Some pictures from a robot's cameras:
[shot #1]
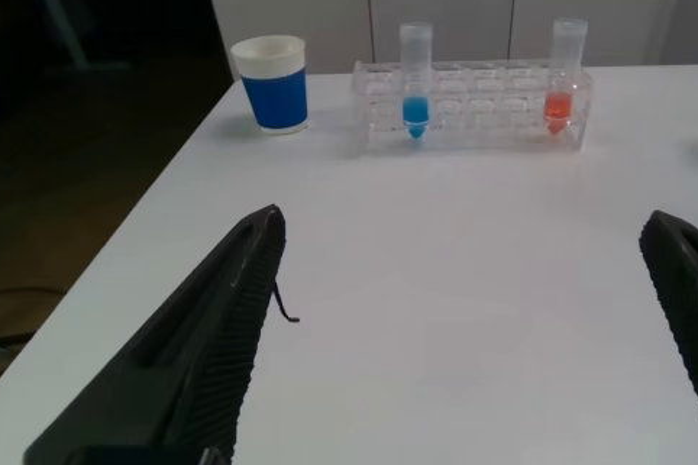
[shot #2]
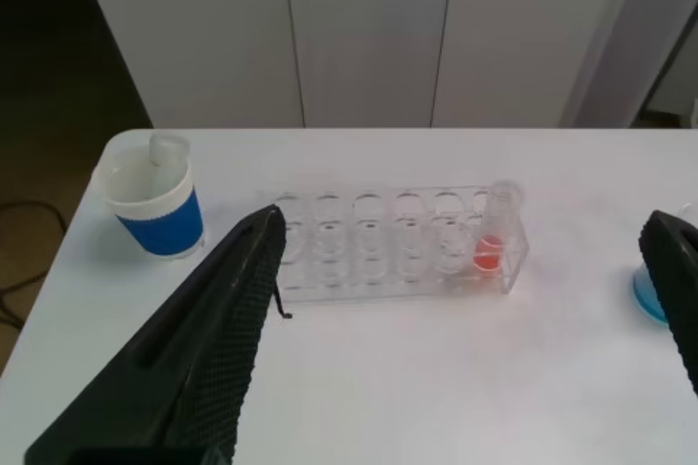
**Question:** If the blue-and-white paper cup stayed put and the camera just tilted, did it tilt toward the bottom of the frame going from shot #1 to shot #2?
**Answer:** no

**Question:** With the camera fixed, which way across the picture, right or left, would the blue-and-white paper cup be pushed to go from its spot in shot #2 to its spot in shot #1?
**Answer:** right

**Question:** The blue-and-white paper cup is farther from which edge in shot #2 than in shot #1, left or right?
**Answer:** right

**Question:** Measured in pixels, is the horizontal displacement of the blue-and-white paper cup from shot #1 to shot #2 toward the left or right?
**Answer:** left

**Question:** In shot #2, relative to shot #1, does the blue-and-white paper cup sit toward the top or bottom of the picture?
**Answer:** bottom

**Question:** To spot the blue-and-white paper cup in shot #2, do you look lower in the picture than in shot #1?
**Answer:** yes

